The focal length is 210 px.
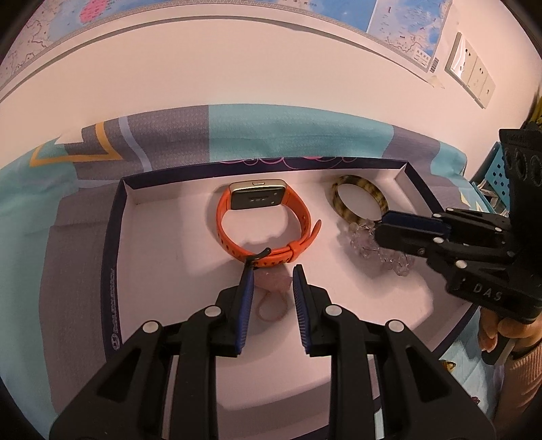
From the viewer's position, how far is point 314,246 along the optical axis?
0.153 metres

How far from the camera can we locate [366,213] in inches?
7.25

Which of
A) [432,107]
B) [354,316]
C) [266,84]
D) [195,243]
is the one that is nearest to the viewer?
[354,316]

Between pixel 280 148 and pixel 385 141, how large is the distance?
0.541 feet

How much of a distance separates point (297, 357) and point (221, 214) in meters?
0.105

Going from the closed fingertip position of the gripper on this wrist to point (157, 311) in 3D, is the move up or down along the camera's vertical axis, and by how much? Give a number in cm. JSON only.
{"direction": "down", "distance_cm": 2.2}

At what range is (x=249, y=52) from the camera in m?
0.150

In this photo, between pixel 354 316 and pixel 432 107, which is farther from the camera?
pixel 432 107

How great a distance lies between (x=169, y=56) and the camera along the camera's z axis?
0.128 metres

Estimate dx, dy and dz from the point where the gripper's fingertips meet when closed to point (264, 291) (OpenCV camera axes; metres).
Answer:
(-0.005, 0.011, -0.005)

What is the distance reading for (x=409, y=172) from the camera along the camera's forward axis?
8.29 inches

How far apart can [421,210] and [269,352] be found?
22.2 cm

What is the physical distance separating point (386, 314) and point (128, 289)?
0.601 ft

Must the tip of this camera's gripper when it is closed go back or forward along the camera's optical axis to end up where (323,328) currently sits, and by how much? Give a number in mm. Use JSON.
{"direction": "back", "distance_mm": 58}

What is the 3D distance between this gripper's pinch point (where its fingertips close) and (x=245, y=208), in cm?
5.4

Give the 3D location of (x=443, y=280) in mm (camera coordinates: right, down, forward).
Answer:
(180, 65, 156)

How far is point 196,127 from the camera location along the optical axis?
0.177 metres

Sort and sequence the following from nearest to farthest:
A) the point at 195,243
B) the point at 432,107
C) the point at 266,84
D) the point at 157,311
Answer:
the point at 157,311 < the point at 195,243 < the point at 266,84 < the point at 432,107

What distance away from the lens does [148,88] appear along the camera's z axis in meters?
0.145

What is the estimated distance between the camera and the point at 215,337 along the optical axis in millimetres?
68

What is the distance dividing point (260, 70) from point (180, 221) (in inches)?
6.34

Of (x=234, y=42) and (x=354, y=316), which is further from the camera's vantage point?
(x=234, y=42)

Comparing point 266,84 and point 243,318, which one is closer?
point 243,318

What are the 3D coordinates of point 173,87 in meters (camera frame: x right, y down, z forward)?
(-0.095, -0.127, 0.155)

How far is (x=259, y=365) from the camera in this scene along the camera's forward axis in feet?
0.324

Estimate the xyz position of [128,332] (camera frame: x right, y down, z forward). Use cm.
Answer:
(-8.1, 6.4, 8.4)

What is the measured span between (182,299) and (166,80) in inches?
7.47
